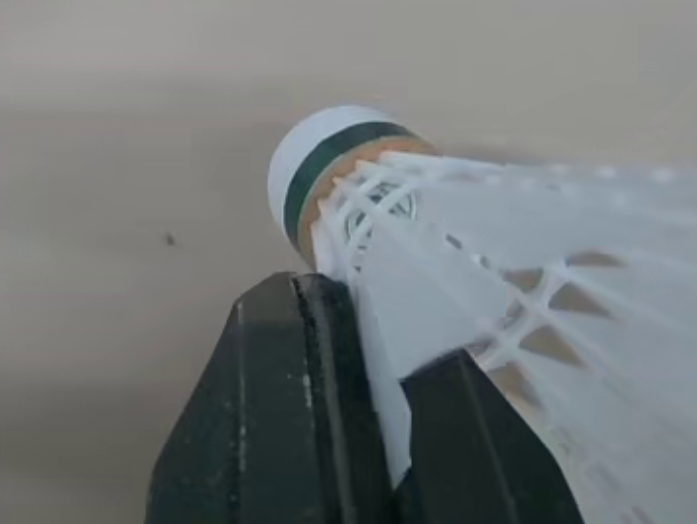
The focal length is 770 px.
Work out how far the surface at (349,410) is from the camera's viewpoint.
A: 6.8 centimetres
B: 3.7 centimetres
A
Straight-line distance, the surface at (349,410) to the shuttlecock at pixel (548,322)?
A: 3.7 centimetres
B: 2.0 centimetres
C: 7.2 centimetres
A
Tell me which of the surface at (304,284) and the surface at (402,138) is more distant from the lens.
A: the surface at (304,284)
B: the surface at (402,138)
B
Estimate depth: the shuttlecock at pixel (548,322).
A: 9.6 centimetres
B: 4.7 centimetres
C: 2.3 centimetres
A
